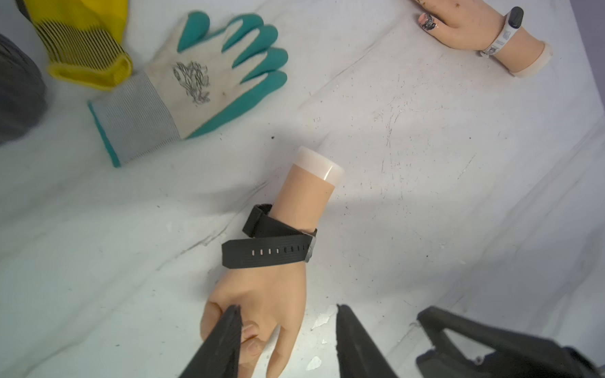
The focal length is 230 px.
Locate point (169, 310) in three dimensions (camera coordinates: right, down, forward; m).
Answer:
(-0.134, 0.115, 0.225)

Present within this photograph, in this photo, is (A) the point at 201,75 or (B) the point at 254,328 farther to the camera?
(A) the point at 201,75

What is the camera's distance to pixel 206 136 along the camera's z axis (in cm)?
25.9

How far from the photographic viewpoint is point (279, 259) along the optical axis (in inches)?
7.51

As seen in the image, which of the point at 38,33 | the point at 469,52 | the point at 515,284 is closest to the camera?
the point at 38,33

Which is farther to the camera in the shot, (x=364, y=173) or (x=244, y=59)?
(x=364, y=173)

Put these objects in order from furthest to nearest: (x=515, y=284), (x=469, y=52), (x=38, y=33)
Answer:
1. (x=469, y=52)
2. (x=515, y=284)
3. (x=38, y=33)

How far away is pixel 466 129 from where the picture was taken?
1.191ft

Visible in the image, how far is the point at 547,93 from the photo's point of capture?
1.391ft

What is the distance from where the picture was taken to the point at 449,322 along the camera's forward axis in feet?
0.503

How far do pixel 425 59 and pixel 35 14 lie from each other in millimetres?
462

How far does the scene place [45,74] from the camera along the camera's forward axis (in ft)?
0.735

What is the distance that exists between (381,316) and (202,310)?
20.7cm

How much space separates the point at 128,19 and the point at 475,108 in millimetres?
489

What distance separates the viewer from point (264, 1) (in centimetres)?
30.2

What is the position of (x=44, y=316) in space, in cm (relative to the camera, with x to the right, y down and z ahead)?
(-23.7, 10.9, 19.9)

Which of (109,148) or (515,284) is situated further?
(515,284)

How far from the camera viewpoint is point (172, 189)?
0.793ft

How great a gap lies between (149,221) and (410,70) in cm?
39.4

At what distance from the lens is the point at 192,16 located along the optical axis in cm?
25.1

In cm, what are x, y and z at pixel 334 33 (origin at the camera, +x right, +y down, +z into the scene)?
(4.3, -20.4, 32.4)

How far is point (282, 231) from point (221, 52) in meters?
0.201

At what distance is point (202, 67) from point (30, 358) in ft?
0.995
